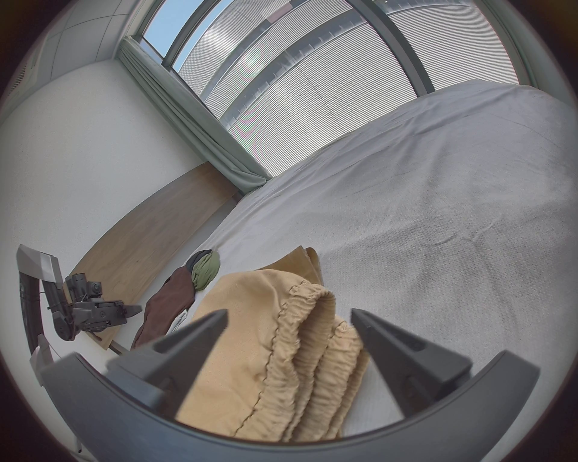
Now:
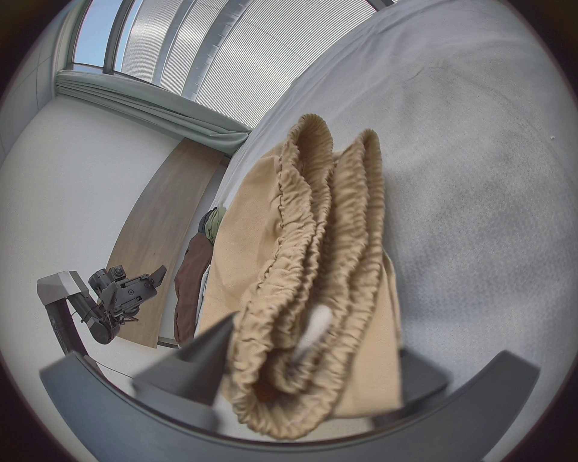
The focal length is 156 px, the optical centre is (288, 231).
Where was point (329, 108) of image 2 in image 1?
[346, 224]
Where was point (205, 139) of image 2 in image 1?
[226, 171]
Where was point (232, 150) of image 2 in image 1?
[247, 189]
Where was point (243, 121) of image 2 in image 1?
[266, 166]
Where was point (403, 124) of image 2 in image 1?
[405, 312]
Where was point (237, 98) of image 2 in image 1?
[267, 144]
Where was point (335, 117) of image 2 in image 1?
[347, 246]
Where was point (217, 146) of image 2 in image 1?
[235, 181]
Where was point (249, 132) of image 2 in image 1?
[268, 179]
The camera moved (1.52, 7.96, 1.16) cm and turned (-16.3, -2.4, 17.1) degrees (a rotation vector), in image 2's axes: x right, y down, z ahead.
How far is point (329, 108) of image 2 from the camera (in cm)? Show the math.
In image 1: (346, 224)
Lens distortion: too large to triangulate
Depth by eye: about 17.8 cm
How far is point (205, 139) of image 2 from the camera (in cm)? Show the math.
In image 1: (226, 171)
Lens distortion: too large to triangulate
Depth by eye: about 101.4 cm
